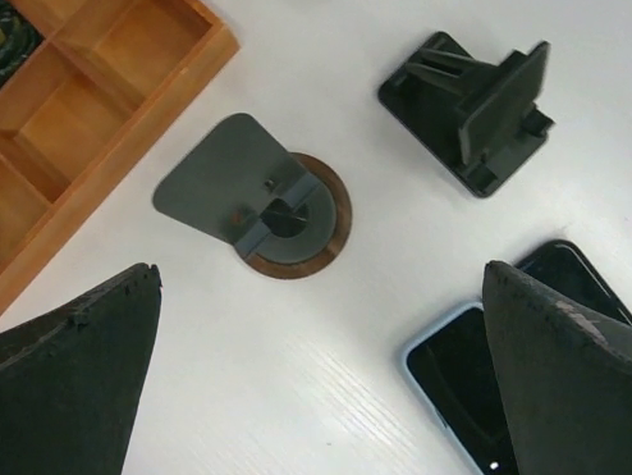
Q1. Nudging the phone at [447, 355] so it sits nearer the image's vertical centre line means moving it which way, left or right?
A1. left

Q2. With pixel x increasing to the right, is the phone's x-coordinate minus the image centre's x positive or negative?
A2. positive

